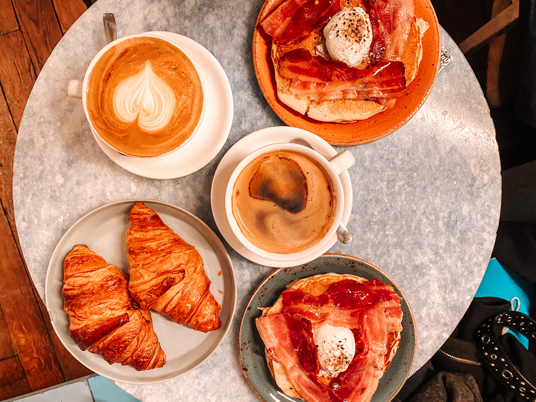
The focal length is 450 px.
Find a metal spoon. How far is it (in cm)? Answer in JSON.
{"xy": [341, 228], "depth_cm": 48.6}
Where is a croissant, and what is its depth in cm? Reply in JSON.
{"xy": [168, 272], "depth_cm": 49.6}
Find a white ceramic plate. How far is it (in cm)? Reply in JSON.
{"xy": [115, 252], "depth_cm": 53.9}
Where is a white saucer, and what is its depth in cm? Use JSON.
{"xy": [206, 131], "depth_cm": 50.3}
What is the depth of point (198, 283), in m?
0.509
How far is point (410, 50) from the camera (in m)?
0.506
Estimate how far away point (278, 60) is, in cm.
50.4
